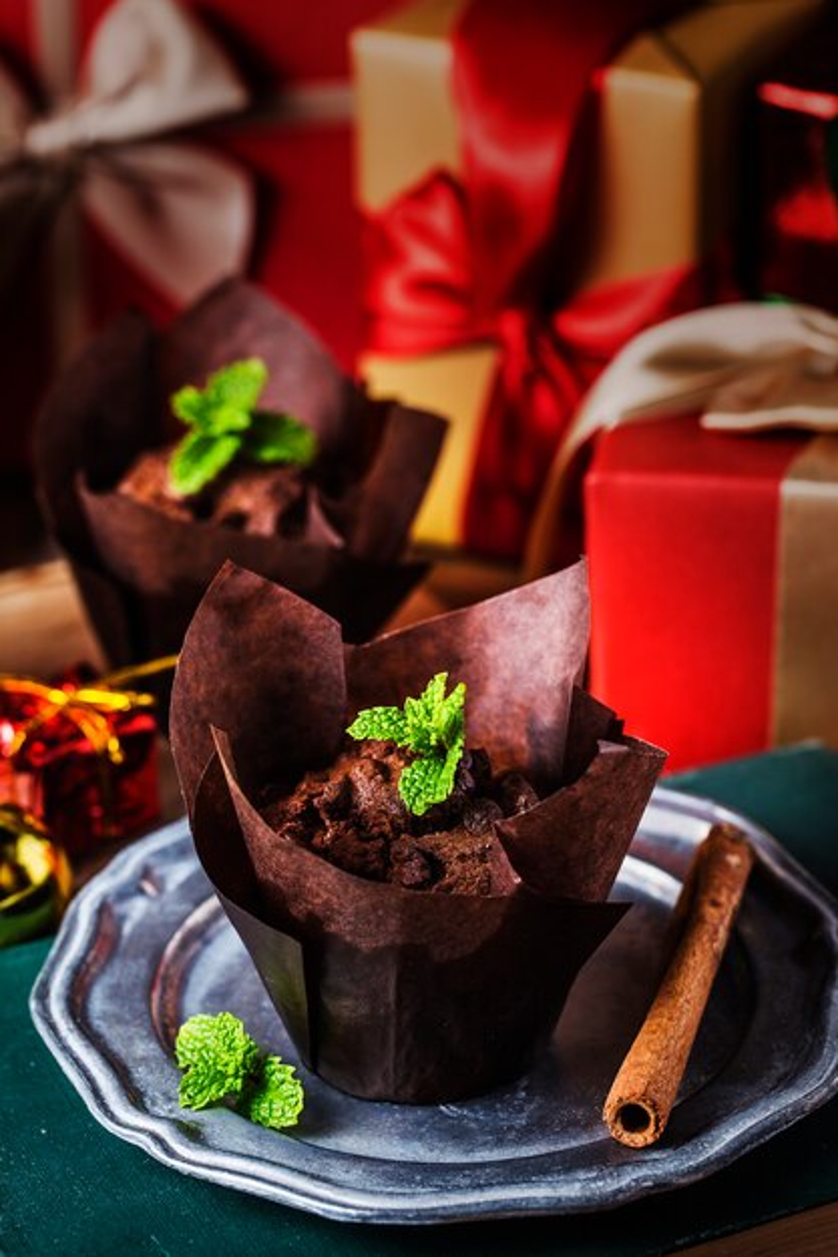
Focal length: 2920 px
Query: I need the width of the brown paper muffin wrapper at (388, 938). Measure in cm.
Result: Approximately 8.5 centimeters.
